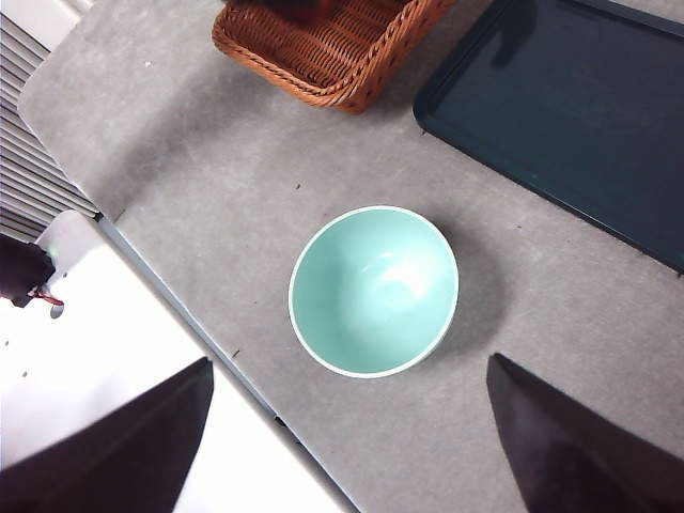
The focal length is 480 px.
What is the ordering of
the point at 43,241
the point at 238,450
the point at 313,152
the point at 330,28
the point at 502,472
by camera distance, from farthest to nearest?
the point at 43,241 > the point at 330,28 > the point at 313,152 > the point at 238,450 > the point at 502,472

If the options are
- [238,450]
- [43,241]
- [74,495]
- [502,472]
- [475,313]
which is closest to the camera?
[74,495]

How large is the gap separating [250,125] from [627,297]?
36.7 cm

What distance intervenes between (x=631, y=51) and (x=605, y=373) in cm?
24.0

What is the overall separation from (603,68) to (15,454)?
2.026 feet

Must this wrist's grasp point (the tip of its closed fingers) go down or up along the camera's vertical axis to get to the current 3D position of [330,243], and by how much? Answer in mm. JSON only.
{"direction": "up", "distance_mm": 39}

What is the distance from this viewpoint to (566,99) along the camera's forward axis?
0.370 meters

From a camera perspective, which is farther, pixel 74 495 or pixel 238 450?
pixel 238 450

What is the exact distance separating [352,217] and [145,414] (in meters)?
0.262

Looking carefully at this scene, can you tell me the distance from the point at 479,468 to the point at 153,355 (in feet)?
0.964

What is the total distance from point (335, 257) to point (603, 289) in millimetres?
185

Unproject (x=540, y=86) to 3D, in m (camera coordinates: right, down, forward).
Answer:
(0.150, -0.133, 0.382)

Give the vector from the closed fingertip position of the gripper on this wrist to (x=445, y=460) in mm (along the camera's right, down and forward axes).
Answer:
(62, 107, 199)

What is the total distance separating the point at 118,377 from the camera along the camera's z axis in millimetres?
444

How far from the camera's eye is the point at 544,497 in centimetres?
9.5

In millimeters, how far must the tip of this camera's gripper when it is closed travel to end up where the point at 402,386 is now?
238

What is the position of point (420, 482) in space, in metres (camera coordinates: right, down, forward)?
(0.047, 0.152, 0.323)

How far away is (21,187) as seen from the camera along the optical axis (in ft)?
4.467

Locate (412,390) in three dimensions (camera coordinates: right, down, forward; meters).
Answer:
(0.044, 0.097, 0.346)

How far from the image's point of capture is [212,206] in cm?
47.1

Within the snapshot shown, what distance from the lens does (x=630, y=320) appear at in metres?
0.309

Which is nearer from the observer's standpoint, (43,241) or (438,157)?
(438,157)

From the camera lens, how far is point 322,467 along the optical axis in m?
0.354

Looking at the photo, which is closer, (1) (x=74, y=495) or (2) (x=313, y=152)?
(1) (x=74, y=495)

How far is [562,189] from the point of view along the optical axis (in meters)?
0.345

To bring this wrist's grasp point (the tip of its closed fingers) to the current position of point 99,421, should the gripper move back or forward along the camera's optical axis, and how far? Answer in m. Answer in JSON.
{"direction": "back", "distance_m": 0.034}

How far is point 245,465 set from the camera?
371 mm
